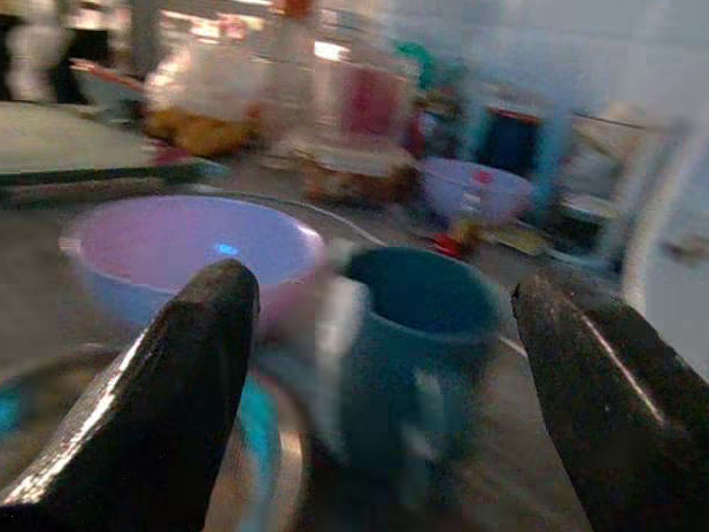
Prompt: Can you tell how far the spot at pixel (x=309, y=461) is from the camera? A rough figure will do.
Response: It's about 21 cm away.

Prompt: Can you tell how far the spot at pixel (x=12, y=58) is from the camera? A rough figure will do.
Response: It's about 85 cm away.

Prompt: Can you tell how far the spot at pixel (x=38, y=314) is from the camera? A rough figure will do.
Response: It's about 29 cm away.

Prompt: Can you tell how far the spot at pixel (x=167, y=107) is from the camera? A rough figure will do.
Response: It's about 61 cm away.

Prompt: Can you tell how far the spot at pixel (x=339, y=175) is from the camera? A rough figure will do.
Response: It's about 52 cm away.

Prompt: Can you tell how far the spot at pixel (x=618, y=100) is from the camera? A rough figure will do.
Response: It's about 51 cm away.

